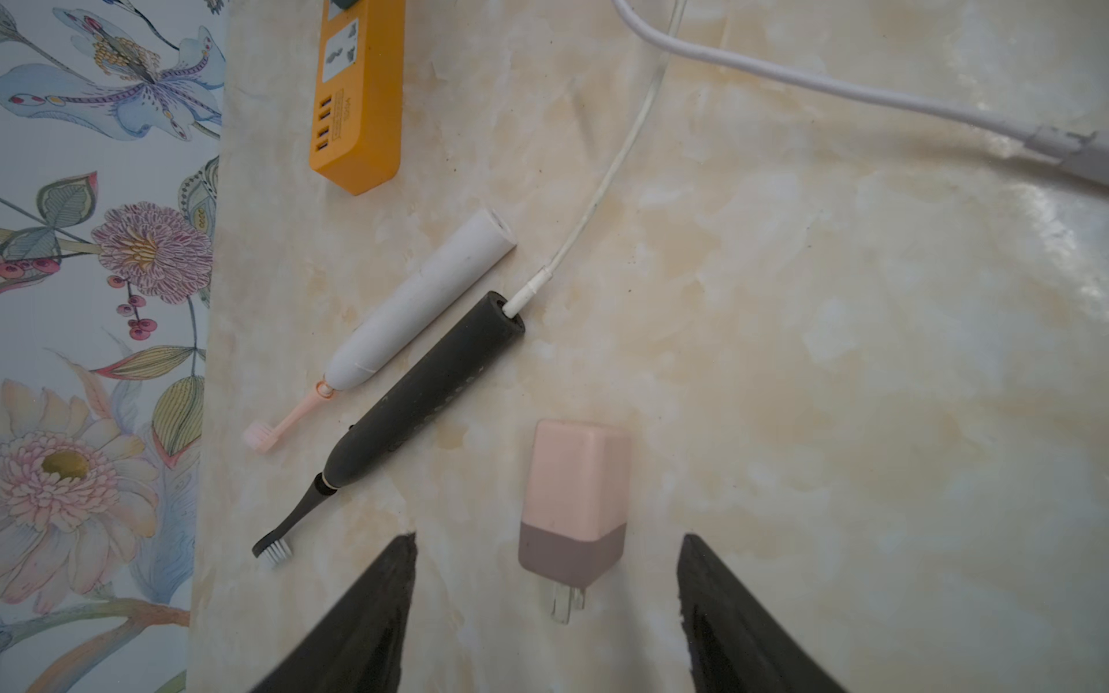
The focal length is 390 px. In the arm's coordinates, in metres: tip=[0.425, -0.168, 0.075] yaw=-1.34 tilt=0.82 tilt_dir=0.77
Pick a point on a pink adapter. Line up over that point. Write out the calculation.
Pink adapter: pixel (573, 498)
Where the gripper would land: (592, 531)
Gap right in the image ≈ -0.005 m
Gap up in the image ≈ 0.008 m
Image right, in the arm's axes = (cos(yaw), sin(yaw)) = (cos(-1.34), sin(-1.34)) = (0.229, -0.973)
Image up, in the arm's axes = (-sin(yaw), cos(yaw)) = (0.973, 0.229)
Move = gap right × image right + gap up × image up = -0.005 × (0.229, -0.973) + 0.008 × (0.973, 0.229) = (0.007, 0.007) m
Target = tip + move = (0.425, -0.168) + (0.007, 0.007) = (0.432, -0.161) m
Length of the move = √(0.007² + 0.007²) = 0.010 m
Lined up already (within 0.02 m)? 0.010 < 0.02, so yes
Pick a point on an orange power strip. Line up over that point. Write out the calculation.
Orange power strip: pixel (357, 89)
Where the gripper would land: (592, 531)
Gap right in the image ≈ -0.150 m
Gap up in the image ≈ 0.218 m
Image right, in the arm's axes = (cos(yaw), sin(yaw)) = (cos(-1.34), sin(-1.34)) = (0.229, -0.973)
Image up, in the arm's axes = (-sin(yaw), cos(yaw)) = (0.973, 0.229)
Move = gap right × image right + gap up × image up = -0.150 × (0.229, -0.973) + 0.218 × (0.973, 0.229) = (0.178, 0.196) m
Target = tip + move = (0.425, -0.168) + (0.178, 0.196) = (0.603, 0.028) m
Length of the move = √(0.178² + 0.196²) = 0.265 m
Lined up already (within 0.02 m)? 0.265 ≥ 0.02, so no
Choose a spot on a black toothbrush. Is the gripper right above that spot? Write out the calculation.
Black toothbrush: pixel (429, 383)
Where the gripper would land: (592, 531)
Gap right in the image ≈ -0.087 m
Gap up in the image ≈ 0.048 m
Image right, in the arm's axes = (cos(yaw), sin(yaw)) = (cos(-1.34), sin(-1.34)) = (0.229, -0.973)
Image up, in the arm's axes = (-sin(yaw), cos(yaw)) = (0.973, 0.229)
Move = gap right × image right + gap up × image up = -0.087 × (0.229, -0.973) + 0.048 × (0.973, 0.229) = (0.027, 0.096) m
Target = tip + move = (0.425, -0.168) + (0.027, 0.096) = (0.452, -0.072) m
Length of the move = √(0.027² + 0.096²) = 0.100 m
Lined up (within 0.02 m)? 0.100 ≥ 0.02, so no
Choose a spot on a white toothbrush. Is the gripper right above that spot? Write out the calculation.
White toothbrush: pixel (420, 305)
Where the gripper would land: (592, 531)
Gap right in the image ≈ -0.099 m
Gap up in the image ≈ 0.086 m
Image right, in the arm's axes = (cos(yaw), sin(yaw)) = (cos(-1.34), sin(-1.34)) = (0.229, -0.973)
Image up, in the arm's axes = (-sin(yaw), cos(yaw)) = (0.973, 0.229)
Move = gap right × image right + gap up × image up = -0.099 × (0.229, -0.973) + 0.086 × (0.973, 0.229) = (0.061, 0.116) m
Target = tip + move = (0.425, -0.168) + (0.061, 0.116) = (0.486, -0.052) m
Length of the move = √(0.061² + 0.116²) = 0.131 m
Lined up (within 0.02 m)? 0.131 ≥ 0.02, so no
